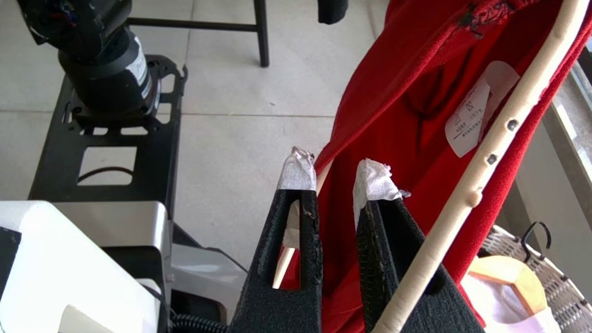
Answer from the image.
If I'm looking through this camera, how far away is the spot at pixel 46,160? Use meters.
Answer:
0.461 m.
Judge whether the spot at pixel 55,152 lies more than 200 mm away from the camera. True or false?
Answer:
True.
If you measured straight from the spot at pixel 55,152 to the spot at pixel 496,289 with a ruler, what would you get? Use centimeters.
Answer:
61.6 cm.
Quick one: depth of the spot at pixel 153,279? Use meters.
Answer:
0.409 m.
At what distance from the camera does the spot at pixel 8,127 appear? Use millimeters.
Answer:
1092 mm.
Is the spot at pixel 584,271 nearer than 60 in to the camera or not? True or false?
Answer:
True.
